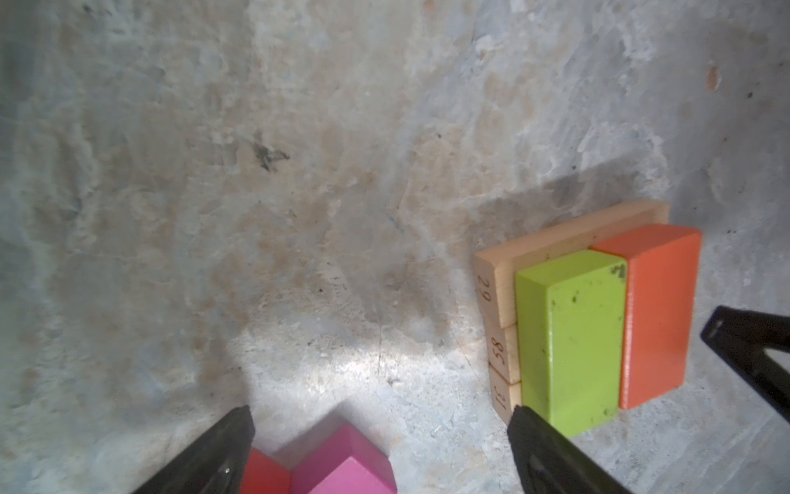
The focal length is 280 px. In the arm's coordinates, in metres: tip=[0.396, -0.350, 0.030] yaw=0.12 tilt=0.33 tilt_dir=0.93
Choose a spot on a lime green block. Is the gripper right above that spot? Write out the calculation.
Lime green block: at (569, 290)
Spot straight below the gripper: (368, 386)
Offset right in the image ≈ 0.059 m
Offset up in the image ≈ 0.043 m
Image right, in the arm's axes = (cos(yaw), sin(yaw)) = (cos(0.12), sin(0.12)) = (0.993, 0.120)
Image up, in the arm's axes = (-sin(yaw), cos(yaw)) = (-0.120, 0.993)
Move = offset right * image right + offset up * image up = 0.059 * (0.993, 0.120) + 0.043 * (-0.120, 0.993) = (0.053, 0.050) m
Goal = tip + move = (0.396, -0.350) + (0.053, 0.050) = (0.449, -0.300) m
Distance to move = sqrt(0.053^2 + 0.050^2) = 0.073 m
Lined up (within 0.02 m)? 0.073 >= 0.02, so no
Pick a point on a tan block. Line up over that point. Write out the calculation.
Tan block: at (558, 241)
Spot straight below the gripper: (368, 386)
Offset right in the image ≈ 0.066 m
Offset up in the image ≈ 0.055 m
Image right, in the arm's axes = (cos(yaw), sin(yaw)) = (cos(0.12), sin(0.12)) = (0.993, 0.120)
Image up, in the arm's axes = (-sin(yaw), cos(yaw)) = (-0.120, 0.993)
Move = offset right * image right + offset up * image up = 0.066 * (0.993, 0.120) + 0.055 * (-0.120, 0.993) = (0.059, 0.063) m
Goal = tip + move = (0.396, -0.350) + (0.059, 0.063) = (0.455, -0.287) m
Distance to move = sqrt(0.059^2 + 0.063^2) = 0.086 m
Lined up to begin with (within 0.02 m)? 0.086 >= 0.02, so no
